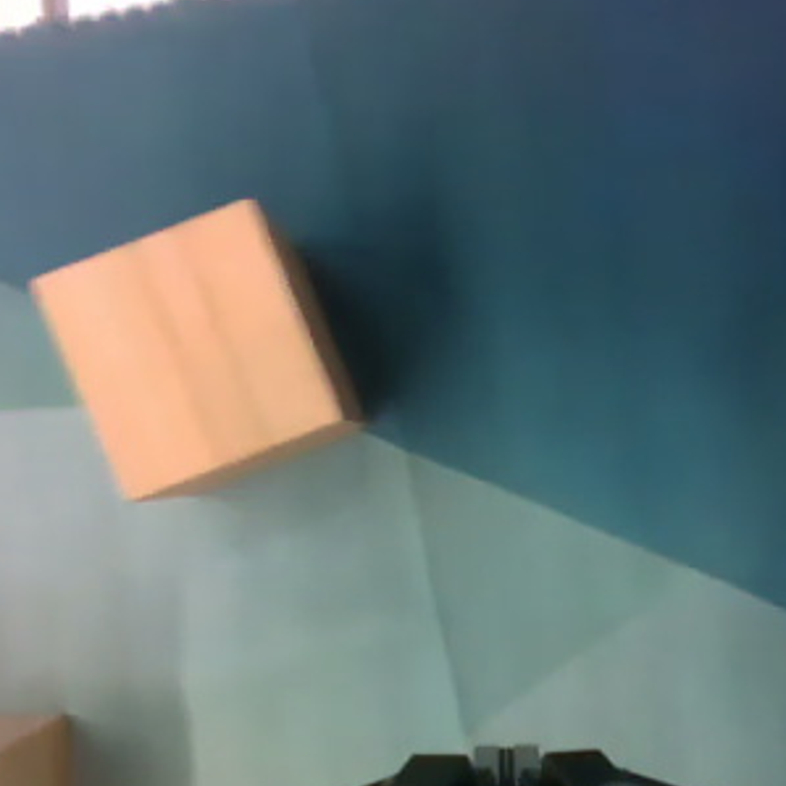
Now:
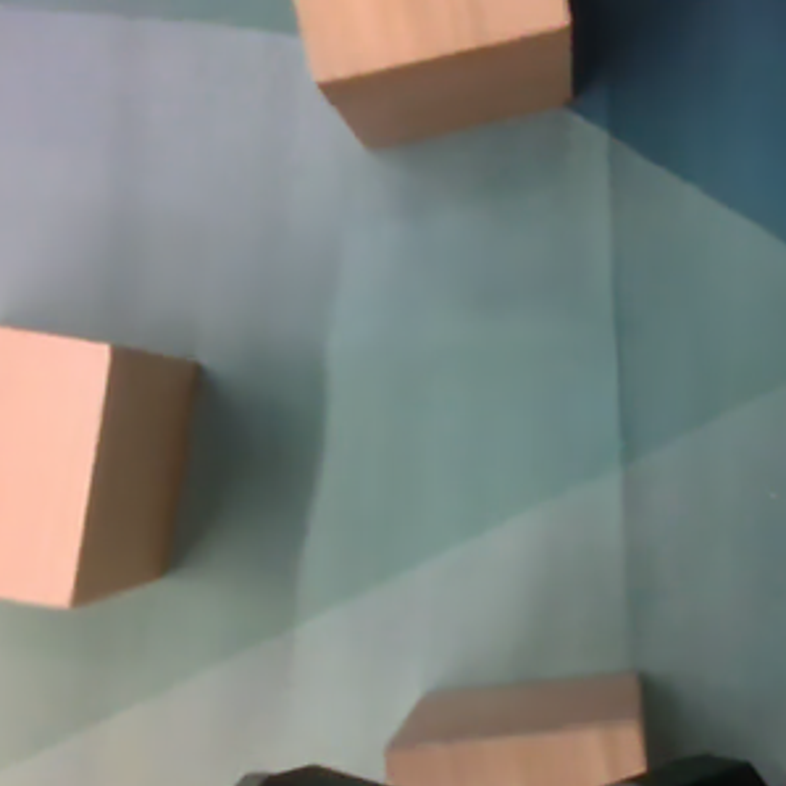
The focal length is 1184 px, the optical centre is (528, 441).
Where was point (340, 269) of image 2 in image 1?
[184, 605]
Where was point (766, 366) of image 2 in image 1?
[575, 627]
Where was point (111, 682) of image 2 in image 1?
out of view
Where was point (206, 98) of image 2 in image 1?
[36, 473]
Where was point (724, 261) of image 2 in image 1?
[524, 542]
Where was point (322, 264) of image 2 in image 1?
[166, 603]
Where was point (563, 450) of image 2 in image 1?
[411, 732]
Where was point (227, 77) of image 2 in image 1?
[52, 451]
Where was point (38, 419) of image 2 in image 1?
out of view
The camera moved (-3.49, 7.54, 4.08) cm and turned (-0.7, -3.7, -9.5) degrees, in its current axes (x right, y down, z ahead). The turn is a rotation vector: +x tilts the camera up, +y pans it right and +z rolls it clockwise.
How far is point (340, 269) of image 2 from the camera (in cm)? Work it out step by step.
Match in image 1: (184, 605)
Lens distortion: small
With the camera's turn undone = (184, 605) rotated by (0.7, 3.7, 9.5) degrees = (245, 536)
Disparity in y = 536 − 269 = 267 px
Pixels from centre = 536 − 441 = 95 px
Depth = (focal length × move down − pixels from centre × move ahead) / disparity = (1184 × 7.54 − 95 × 4.08) / 267 = (8927.36 − 387.6) / 267 = 8539.76 / 267 = 32.0 cm
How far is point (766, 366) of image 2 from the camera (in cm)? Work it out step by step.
Match in image 1: (575, 627)
Lens distortion: small
With the camera's turn undone = (575, 627) rotated by (0.7, 3.7, 9.5) degrees = (621, 624)
Disparity in y = 624 − 366 = 258 px
Pixels from centre = 624 − 441 = 183 px
Depth = (focal length × move down − pixels from centre × move ahead) / disparity = (1184 × 7.54 − 183 × 4.08) / 258 = (8927.36 − 746.64) / 258 = 8180.72 / 258 = 31.7 cm
